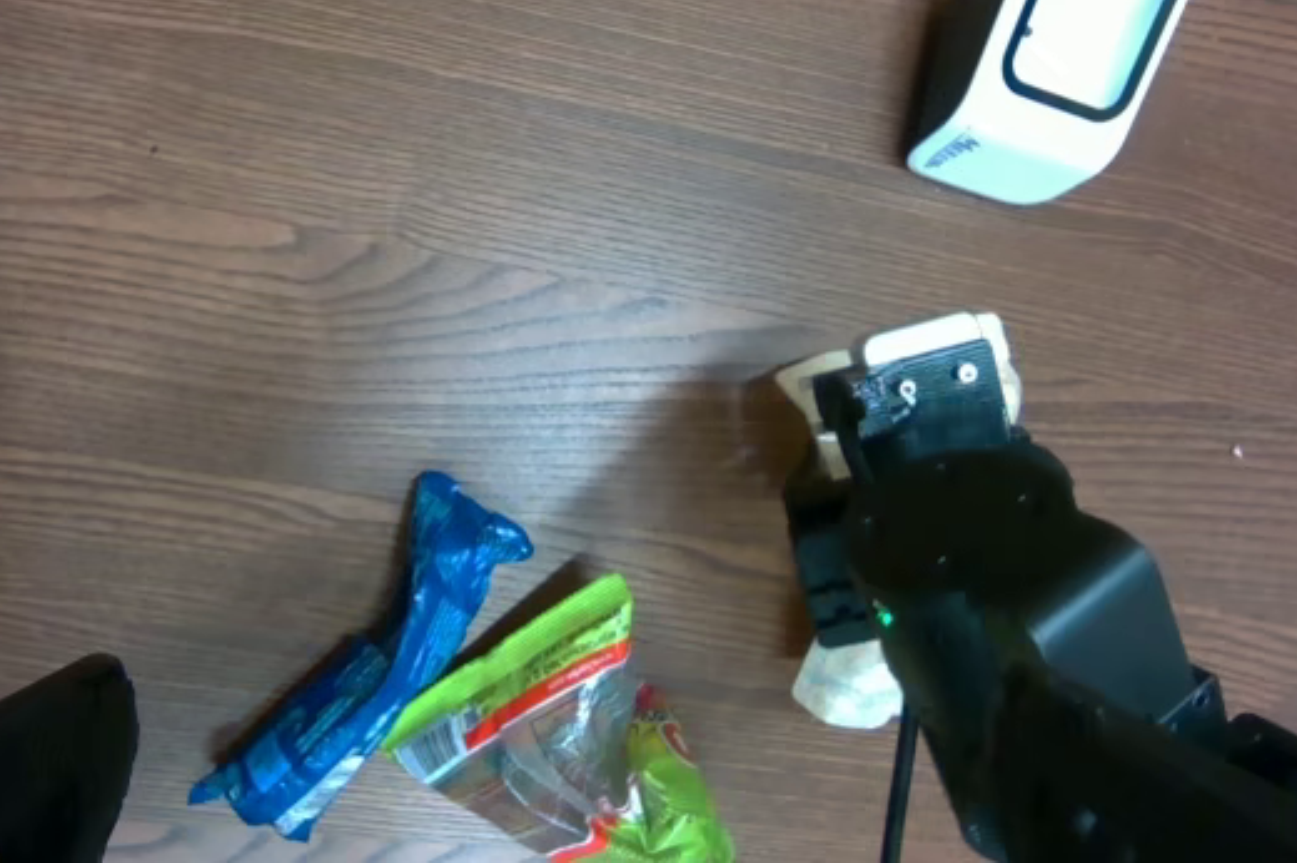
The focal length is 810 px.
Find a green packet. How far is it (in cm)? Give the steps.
Position in the image: (537, 737)
Opposite edges: (459, 803), (672, 717)
Size in pixels = √((672 - 459)² + (803 - 717)²) = 230 px
Actual size ≈ 10.6 cm
Depth = focal length × actual size / size in pixels = 810 × 10.6 / 230 = 37.3 cm
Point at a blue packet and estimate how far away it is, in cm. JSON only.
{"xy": [288, 771], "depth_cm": 34.3}
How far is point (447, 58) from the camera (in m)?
0.404
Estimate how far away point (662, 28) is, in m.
0.424
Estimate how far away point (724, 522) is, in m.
0.422
